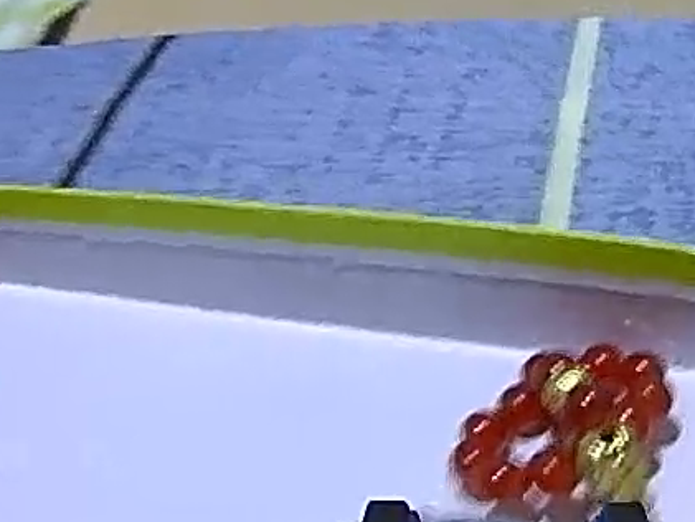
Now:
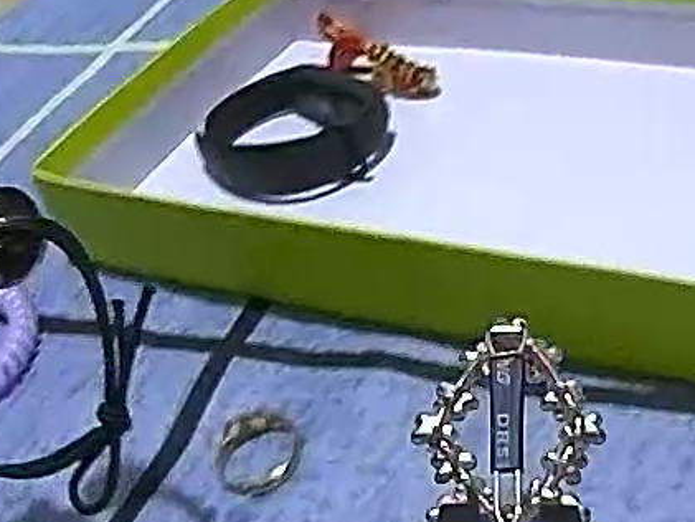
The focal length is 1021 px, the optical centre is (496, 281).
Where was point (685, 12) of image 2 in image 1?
[272, 253]
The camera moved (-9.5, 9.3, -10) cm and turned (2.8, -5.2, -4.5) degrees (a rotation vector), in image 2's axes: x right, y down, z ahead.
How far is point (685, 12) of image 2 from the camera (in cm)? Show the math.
Same point in image 1: (272, 253)
Lens distortion: too large to triangulate
Depth by eye ≈ 33.5 cm
